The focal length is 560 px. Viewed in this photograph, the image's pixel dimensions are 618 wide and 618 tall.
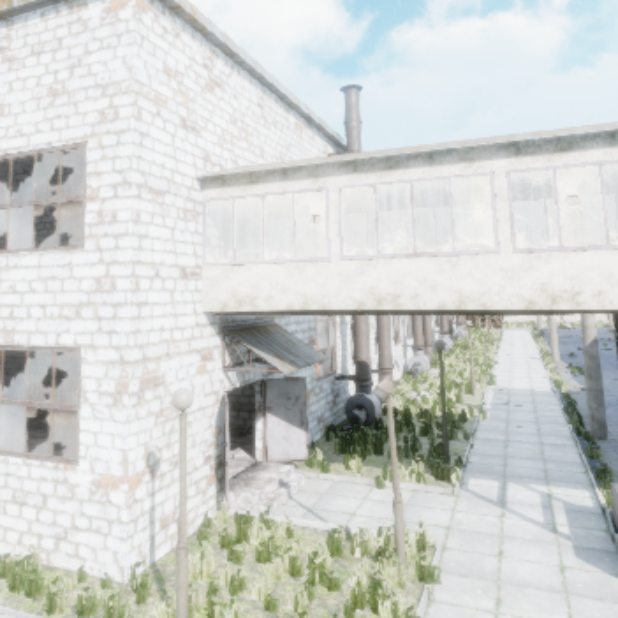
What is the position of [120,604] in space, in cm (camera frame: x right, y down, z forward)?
(-304, 459, 963)

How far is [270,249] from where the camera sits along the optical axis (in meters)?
16.3

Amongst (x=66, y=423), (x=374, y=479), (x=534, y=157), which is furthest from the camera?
(x=66, y=423)

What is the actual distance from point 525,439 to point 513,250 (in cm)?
1148

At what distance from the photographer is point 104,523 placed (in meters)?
10.4

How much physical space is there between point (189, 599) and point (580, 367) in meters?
31.0

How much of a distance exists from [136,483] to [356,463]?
7590 mm

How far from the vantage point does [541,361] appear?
41.1 metres

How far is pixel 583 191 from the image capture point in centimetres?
1321

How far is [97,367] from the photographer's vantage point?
34.1ft

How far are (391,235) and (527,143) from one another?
23282 millimetres

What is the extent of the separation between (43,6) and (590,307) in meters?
12.1

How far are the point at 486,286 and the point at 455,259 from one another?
2.37 feet

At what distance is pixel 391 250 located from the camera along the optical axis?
3332 cm

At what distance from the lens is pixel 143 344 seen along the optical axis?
1055cm

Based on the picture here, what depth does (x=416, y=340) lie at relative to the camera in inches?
1362

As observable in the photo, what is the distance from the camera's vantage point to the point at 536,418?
2337 centimetres

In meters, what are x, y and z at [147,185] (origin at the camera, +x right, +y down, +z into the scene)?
(-3.16, -2.42, 10.50)

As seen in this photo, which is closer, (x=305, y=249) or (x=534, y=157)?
(x=534, y=157)

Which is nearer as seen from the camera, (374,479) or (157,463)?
(157,463)

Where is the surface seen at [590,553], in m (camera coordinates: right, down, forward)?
(5.13, 4.35, 11.81)

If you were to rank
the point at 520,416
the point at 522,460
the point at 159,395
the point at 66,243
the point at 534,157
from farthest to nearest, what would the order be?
1. the point at 520,416
2. the point at 66,243
3. the point at 522,460
4. the point at 159,395
5. the point at 534,157

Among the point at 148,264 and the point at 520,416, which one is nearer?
the point at 148,264
